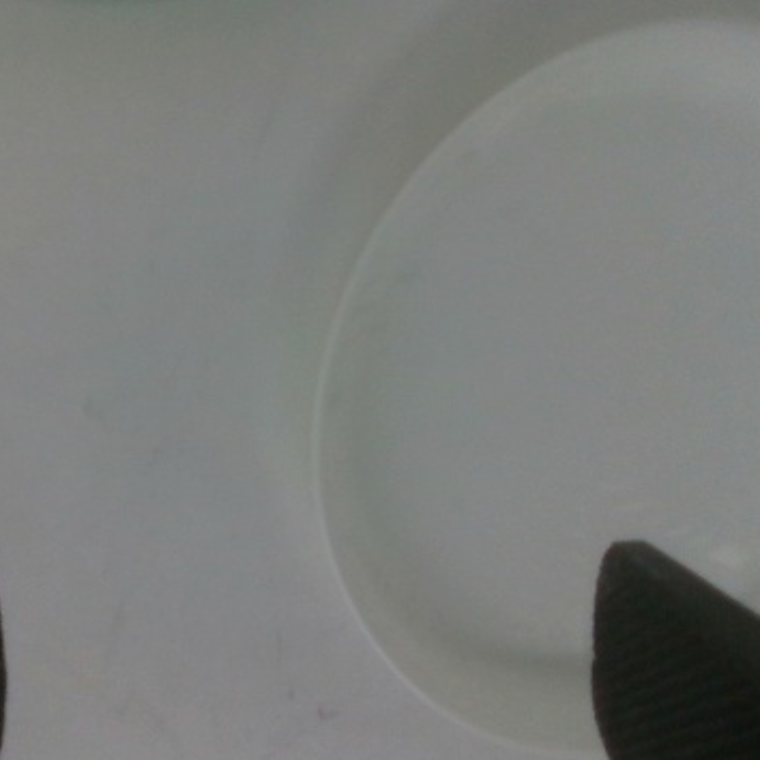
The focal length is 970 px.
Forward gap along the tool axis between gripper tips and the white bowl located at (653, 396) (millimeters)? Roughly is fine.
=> Roughly 137 millimetres ahead of the tips.
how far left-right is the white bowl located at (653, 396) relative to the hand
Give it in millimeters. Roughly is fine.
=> Just about 98 millimetres to the right.
